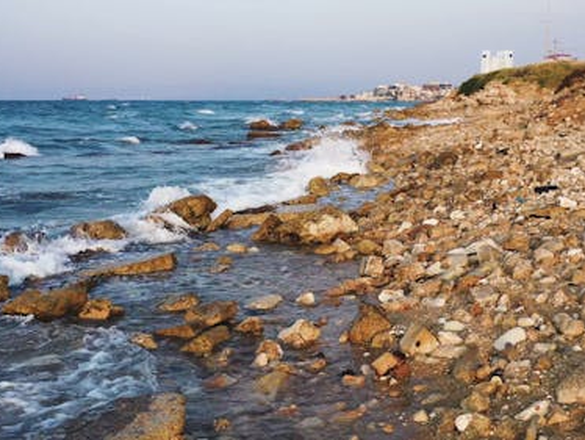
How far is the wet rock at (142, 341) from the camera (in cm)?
723.0
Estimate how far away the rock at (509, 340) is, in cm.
606.1
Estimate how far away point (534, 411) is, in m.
4.855
